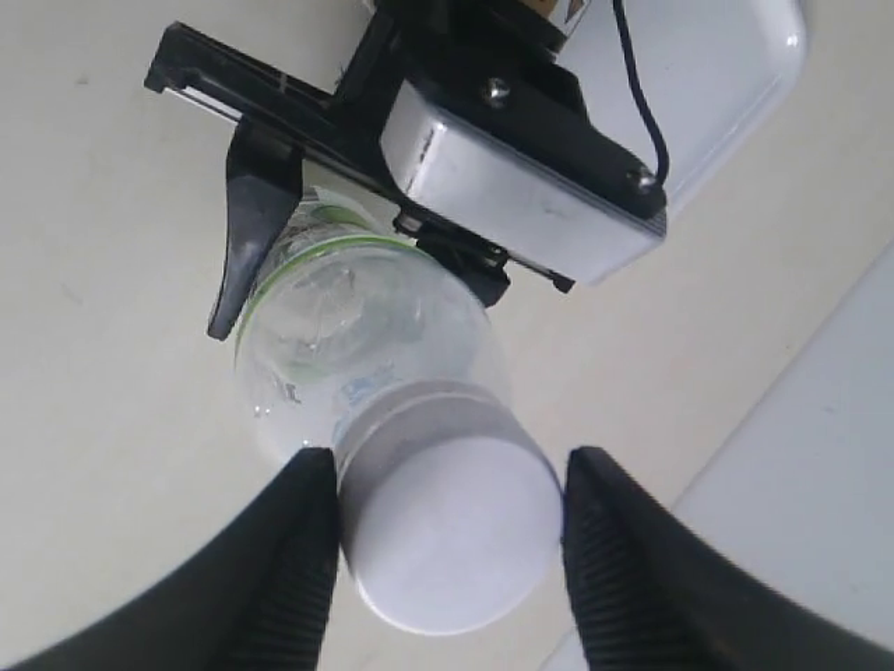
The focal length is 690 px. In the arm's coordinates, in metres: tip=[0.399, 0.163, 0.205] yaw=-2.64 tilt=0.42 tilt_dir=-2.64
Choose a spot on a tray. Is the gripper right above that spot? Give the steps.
Tray: at (739, 71)
Where the gripper would land: (241, 219)
Gap right in the picture ~ 0.295 m
Gap up in the picture ~ 0.064 m
Picture right, in the arm's axes = (cos(yaw), sin(yaw)) = (cos(-2.64), sin(-2.64)) = (-0.877, -0.481)
Picture up, in the arm's axes = (-sin(yaw), cos(yaw)) = (0.481, -0.877)
Move = gap right * picture right + gap up * picture up = 0.295 * (-0.877, -0.481) + 0.064 * (0.481, -0.877) = (-0.228, -0.198) m
New position = tip + move = (0.399, 0.163) + (-0.228, -0.198) = (0.171, -0.035) m
Length of the move = sqrt((-0.228)**2 + (-0.198)**2) = 0.302 m
Lined up (within 0.02 m)? 0.302 >= 0.02, so no
